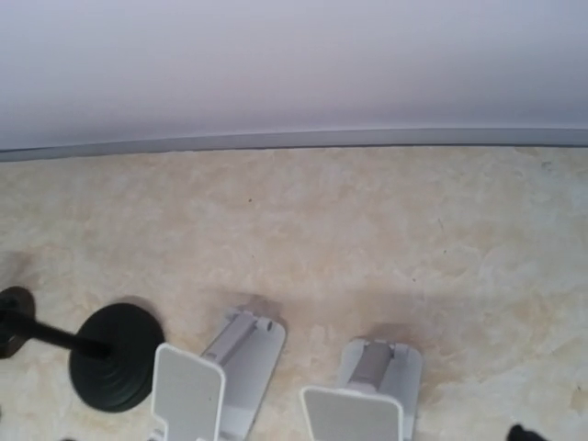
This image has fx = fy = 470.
The point at [306, 262] appears at a camera distance of 439 mm.
Measured point to point, the point at [306, 262] and the point at [28, 404] are 343 mm apart.
The distance between the lens and the point at [179, 367] is 339 mm.
The camera is separated from the point at [130, 240] by 521 mm.
The camera is separated from the point at [470, 172] by 431 mm.
